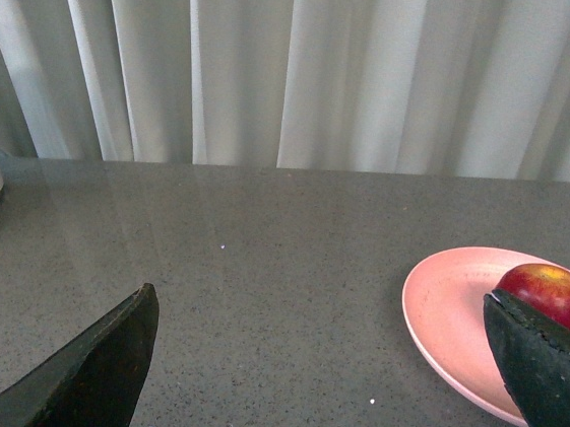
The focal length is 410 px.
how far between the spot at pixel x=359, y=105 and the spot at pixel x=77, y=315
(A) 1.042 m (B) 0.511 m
B
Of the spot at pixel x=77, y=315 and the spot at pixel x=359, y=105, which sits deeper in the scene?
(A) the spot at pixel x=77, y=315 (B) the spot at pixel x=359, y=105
B
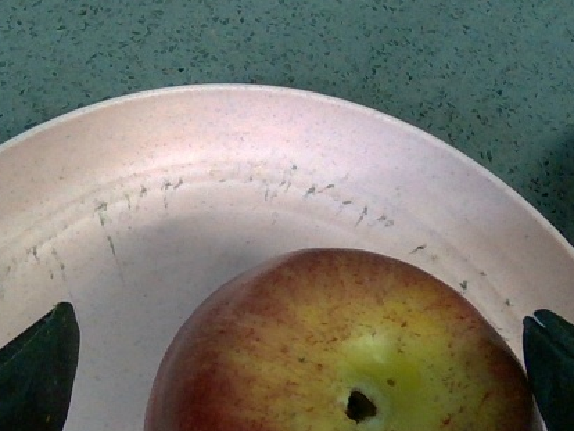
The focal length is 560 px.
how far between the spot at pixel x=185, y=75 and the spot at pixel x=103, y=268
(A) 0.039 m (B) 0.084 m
B
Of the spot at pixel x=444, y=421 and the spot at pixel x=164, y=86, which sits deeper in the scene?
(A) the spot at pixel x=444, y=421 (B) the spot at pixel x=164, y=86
B
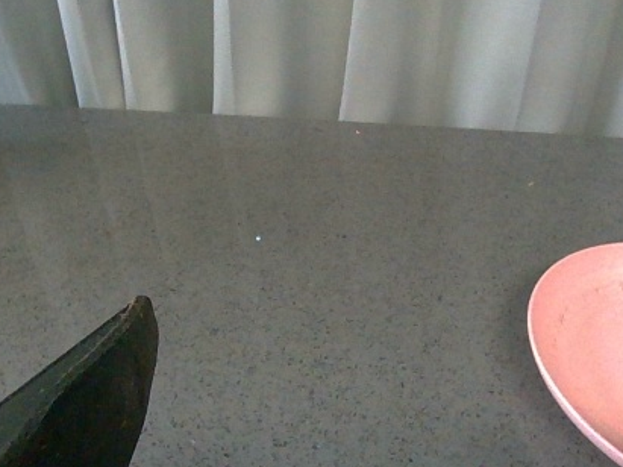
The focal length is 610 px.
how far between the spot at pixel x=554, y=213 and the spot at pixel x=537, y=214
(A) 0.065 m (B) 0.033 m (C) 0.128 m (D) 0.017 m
D
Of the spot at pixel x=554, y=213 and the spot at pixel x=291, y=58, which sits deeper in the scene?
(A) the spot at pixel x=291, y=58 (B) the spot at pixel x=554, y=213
A
